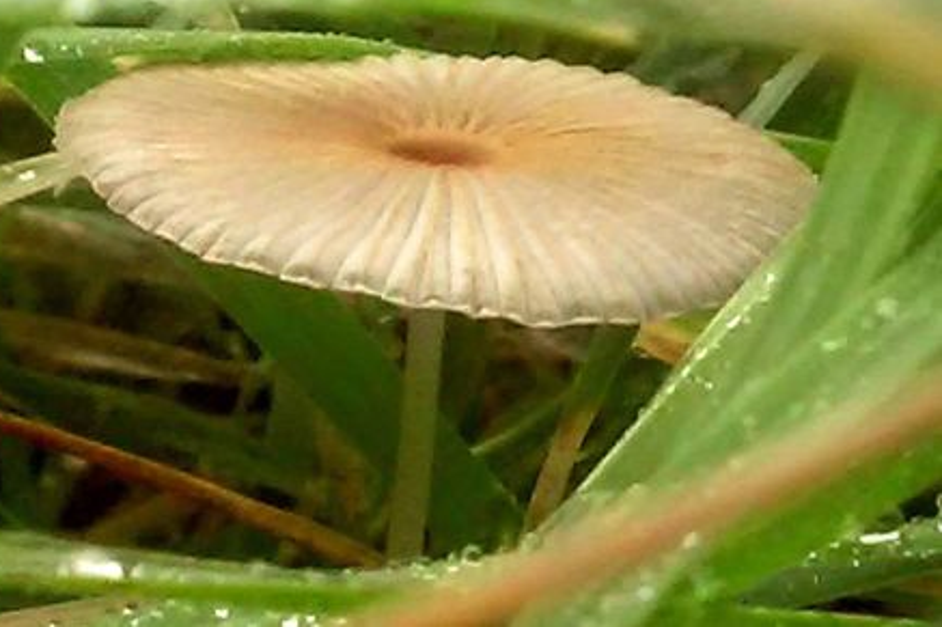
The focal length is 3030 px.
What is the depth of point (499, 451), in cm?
10.5
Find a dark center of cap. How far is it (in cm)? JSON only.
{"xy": [440, 149], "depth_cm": 9.1}
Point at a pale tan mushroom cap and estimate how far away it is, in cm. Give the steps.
Pixel: (445, 184)
Edges: (57, 145), (794, 216)
Size in the image = sqrt((794 - 57)**2 + (216 - 145)**2) = 740 px
Actual size ~ 2.1 cm
Depth = focal length * actual size / size in the image = 3030 * 2.1 / 740 = 8.6 cm
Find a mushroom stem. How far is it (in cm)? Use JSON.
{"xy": [417, 434], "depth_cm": 9.4}
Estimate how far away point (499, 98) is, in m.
0.095
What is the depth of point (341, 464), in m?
0.105
